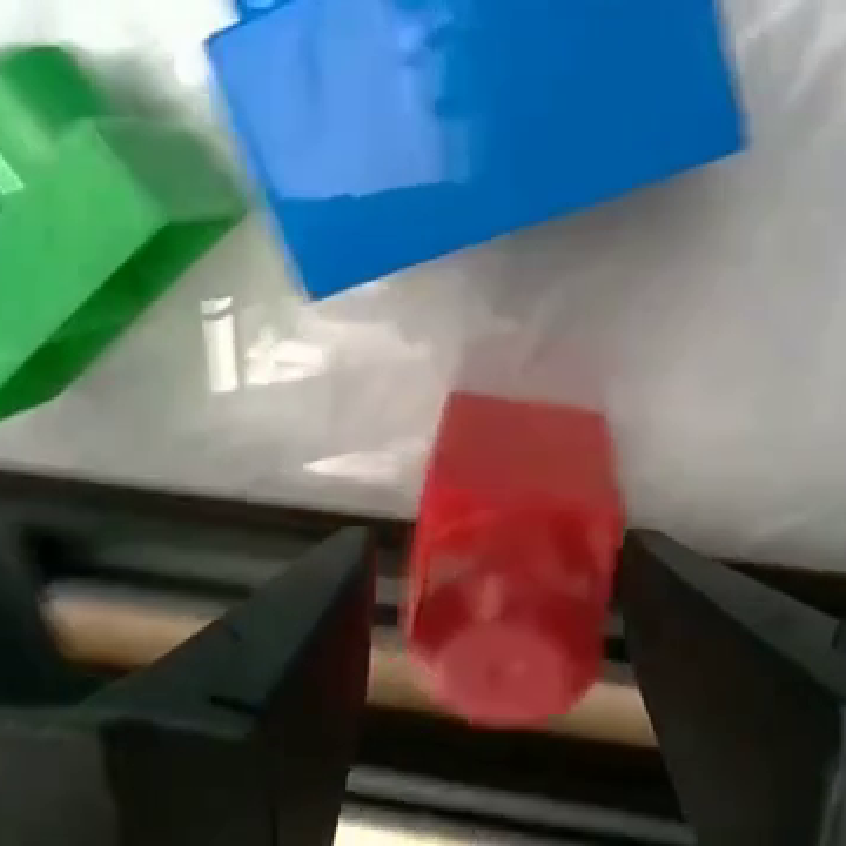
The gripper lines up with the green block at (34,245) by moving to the left.
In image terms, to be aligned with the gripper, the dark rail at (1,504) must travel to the right.
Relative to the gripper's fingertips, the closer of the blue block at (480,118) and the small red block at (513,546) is the small red block.
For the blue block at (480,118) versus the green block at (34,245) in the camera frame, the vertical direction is up.
